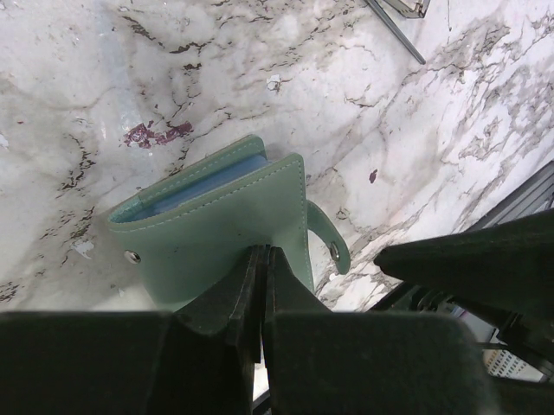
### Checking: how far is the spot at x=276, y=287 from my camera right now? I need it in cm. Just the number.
9.4

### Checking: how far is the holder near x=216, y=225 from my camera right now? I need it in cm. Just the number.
13.1

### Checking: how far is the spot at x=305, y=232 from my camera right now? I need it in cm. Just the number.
16.5

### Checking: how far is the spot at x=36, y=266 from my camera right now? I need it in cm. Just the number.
11.7

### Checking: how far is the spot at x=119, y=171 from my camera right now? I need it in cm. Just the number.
12.2

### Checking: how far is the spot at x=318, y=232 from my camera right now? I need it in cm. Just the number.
18.5

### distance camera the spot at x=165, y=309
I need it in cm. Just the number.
14.0

